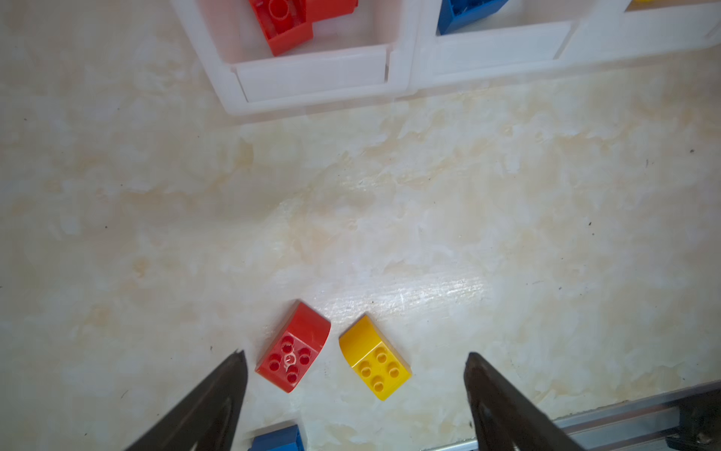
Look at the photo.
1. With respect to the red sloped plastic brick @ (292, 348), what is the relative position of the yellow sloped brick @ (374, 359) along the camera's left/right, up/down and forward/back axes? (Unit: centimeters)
right: 6.3 cm, down: 1.4 cm, forward: 1.1 cm
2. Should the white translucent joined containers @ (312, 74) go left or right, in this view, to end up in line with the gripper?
right
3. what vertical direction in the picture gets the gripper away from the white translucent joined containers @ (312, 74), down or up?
down
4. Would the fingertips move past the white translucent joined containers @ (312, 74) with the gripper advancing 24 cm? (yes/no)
yes
